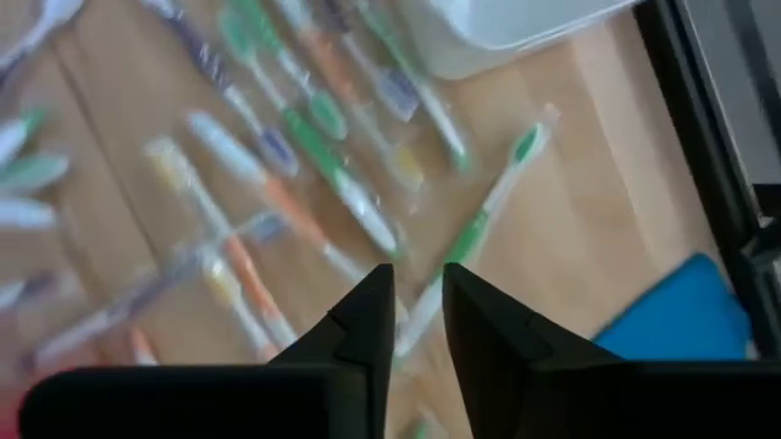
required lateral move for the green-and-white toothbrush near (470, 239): right
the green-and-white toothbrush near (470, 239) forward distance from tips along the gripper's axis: 14.6 cm
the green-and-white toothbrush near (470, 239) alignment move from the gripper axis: right: 4.4 cm and down: 5.2 cm
